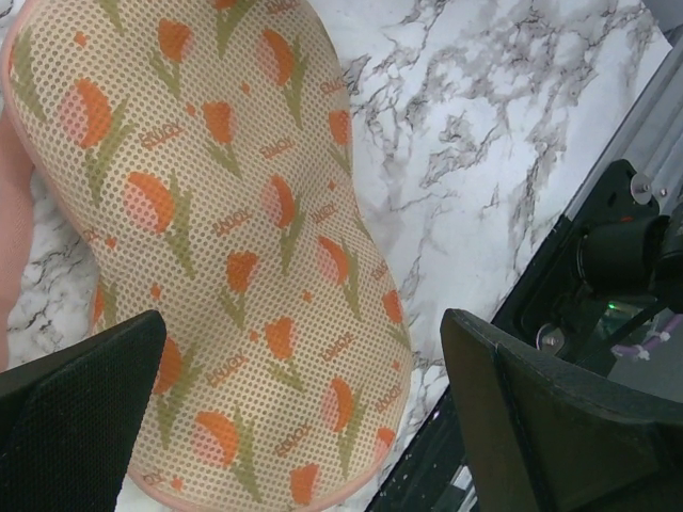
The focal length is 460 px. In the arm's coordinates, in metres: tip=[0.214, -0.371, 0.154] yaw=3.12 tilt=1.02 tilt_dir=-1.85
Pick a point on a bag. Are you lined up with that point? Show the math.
Bag: at (177, 120)
Going straight down, the gripper lands at: (237, 313)
Gap right in the picture ≈ -0.033 m
Gap up in the picture ≈ 0.095 m
Picture right, in the arm's axes = (cos(yaw), sin(yaw)) = (cos(3.12), sin(3.12)) = (-1.000, 0.022)
Picture up, in the arm's axes = (-sin(yaw), cos(yaw)) = (-0.022, -1.000)
Move = gap right × picture right + gap up × picture up = -0.033 × (-1.000, 0.022) + 0.095 × (-0.022, -1.000) = (0.031, -0.096) m
Goal = tip + move = (0.214, -0.371) + (0.031, -0.096) = (0.245, -0.467) m
Distance to move = √(0.031² + (-0.096)²) = 0.101 m
Lined up (within 0.02 m)? 0.101 ≥ 0.02, so no
